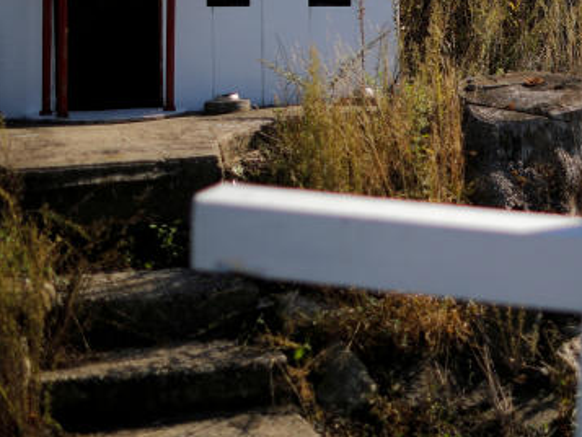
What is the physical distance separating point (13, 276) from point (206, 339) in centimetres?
98

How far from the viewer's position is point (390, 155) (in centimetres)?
525

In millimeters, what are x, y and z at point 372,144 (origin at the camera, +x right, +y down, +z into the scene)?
(439, -398, 5092)

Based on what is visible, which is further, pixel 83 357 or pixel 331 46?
pixel 331 46

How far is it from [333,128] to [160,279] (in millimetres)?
1170

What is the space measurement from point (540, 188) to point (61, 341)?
2.50 m

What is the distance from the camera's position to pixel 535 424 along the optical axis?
4.39 meters

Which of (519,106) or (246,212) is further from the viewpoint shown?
(519,106)

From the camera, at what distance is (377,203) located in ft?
4.72

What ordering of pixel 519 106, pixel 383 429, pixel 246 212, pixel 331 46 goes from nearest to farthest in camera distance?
pixel 246 212, pixel 383 429, pixel 519 106, pixel 331 46

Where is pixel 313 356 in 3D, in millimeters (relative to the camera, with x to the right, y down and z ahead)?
(127, 656, 4755)

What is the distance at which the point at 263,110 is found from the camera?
710cm

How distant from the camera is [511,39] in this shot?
25.7 ft

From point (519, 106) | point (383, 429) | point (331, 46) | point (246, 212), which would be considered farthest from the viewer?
point (331, 46)

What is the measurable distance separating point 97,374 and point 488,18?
389 centimetres

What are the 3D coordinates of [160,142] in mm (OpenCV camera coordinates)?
(-742, -457, 5764)

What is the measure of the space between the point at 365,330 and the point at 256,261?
135 inches

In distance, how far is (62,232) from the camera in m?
5.16

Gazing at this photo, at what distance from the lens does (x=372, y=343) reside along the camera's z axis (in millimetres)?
4786

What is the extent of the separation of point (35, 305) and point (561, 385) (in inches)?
93.0

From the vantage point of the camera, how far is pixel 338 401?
4581 mm

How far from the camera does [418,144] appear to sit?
5.27 meters
